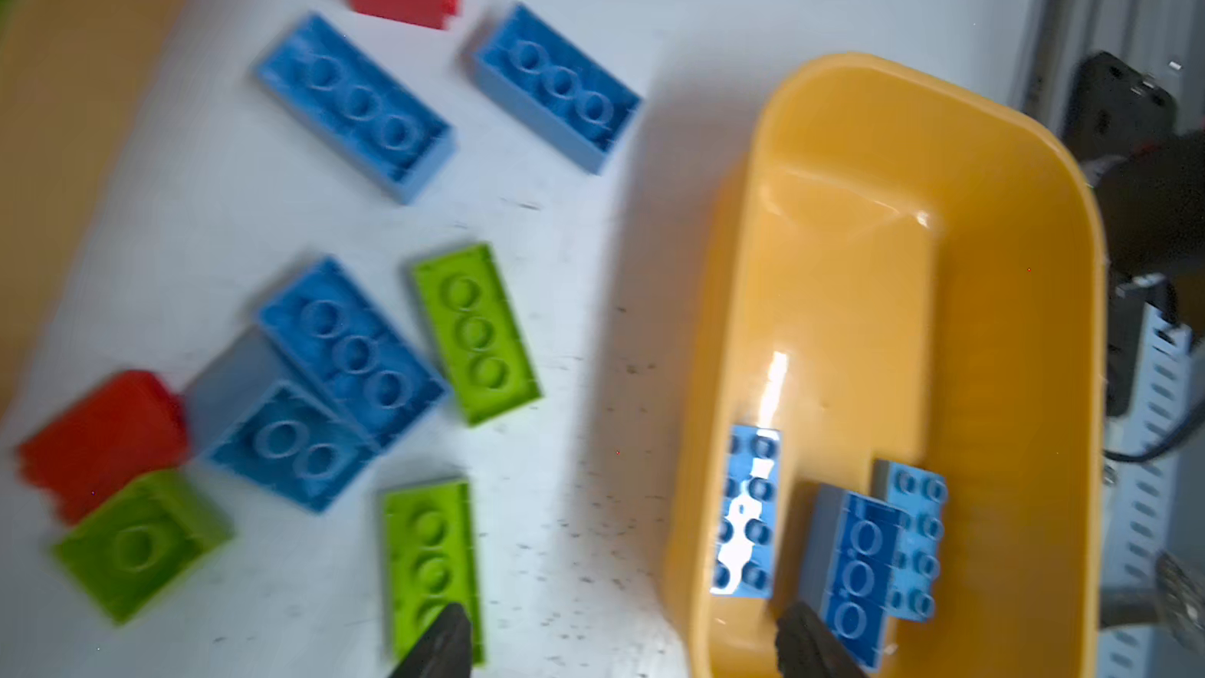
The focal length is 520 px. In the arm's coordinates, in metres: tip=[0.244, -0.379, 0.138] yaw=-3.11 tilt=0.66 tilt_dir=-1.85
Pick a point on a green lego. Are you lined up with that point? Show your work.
Green lego: pixel (432, 558)
Where the gripper would land, going straight down: (550, 511)
Gap right in the image ≈ -0.043 m
Gap up in the image ≈ -0.013 m
Image right, in the arm's axes = (cos(yaw), sin(yaw)) = (cos(-3.11), sin(-3.11)) = (-1.000, -0.032)
Image up, in the arm's axes = (-sin(yaw), cos(yaw)) = (0.032, -1.000)
Move = gap right * image right + gap up * image up = -0.043 * (-1.000, -0.032) + (-0.013) * (0.032, -1.000) = (0.043, 0.014) m
Goal = tip + move = (0.244, -0.379) + (0.043, 0.014) = (0.287, -0.365) m
Length of the move = sqrt(0.043^2 + 0.014^2) = 0.045 m
Lined up (within 0.02 m)? 0.045 >= 0.02, so no
